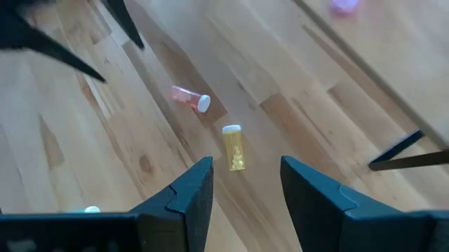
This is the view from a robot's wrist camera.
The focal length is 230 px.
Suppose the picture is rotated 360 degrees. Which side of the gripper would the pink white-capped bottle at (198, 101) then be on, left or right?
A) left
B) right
A
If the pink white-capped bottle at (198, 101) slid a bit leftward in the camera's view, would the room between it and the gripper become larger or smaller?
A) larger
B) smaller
A
